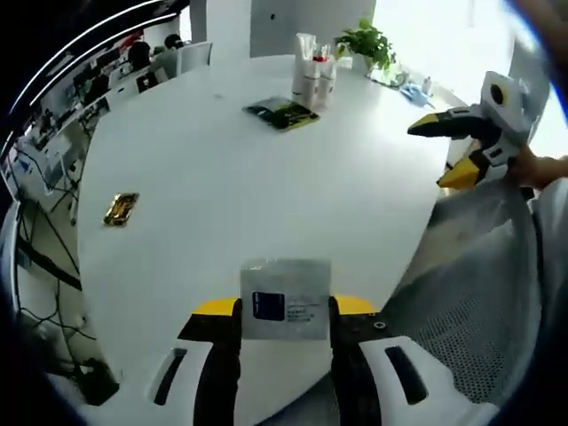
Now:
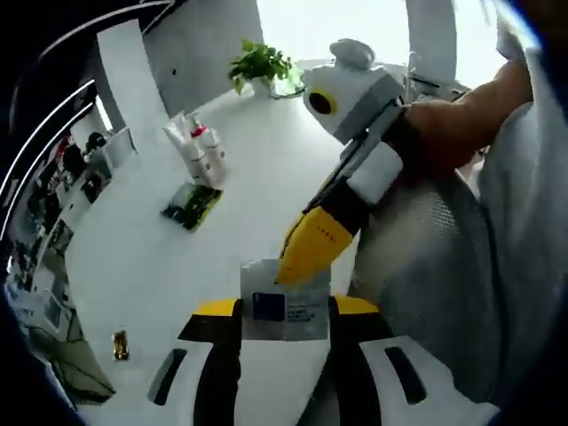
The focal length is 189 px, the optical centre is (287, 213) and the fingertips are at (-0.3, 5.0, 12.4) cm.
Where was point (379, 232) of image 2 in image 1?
[452, 216]
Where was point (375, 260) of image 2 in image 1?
[438, 241]
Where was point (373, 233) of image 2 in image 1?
[447, 215]
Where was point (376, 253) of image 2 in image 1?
[441, 234]
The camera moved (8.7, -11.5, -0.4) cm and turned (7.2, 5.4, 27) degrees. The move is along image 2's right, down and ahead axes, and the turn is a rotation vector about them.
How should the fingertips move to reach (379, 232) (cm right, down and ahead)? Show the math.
Same point in image 1: (452, 216)
Lens distortion: too large to triangulate
Depth: about 26.1 cm
Right of the camera: about 13.9 cm
Down from the camera: about 3.0 cm
Offset = (right, down, depth) - fingertips = (13.9, 3.0, 26.1) - (-0.3, 5.0, 12.4) = (14.2, -2.0, 13.7) cm
Would the fingertips close on that exact spot? no
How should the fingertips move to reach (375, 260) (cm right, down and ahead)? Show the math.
Same point in image 1: (438, 241)
Lens distortion: too large to triangulate
Depth: about 24.1 cm
Right of the camera: about 12.6 cm
Down from the camera: about 6.7 cm
Offset = (right, down, depth) - fingertips = (12.6, 6.7, 24.1) - (-0.3, 5.0, 12.4) = (12.9, 1.7, 11.7) cm
Would the fingertips close on that exact spot? no
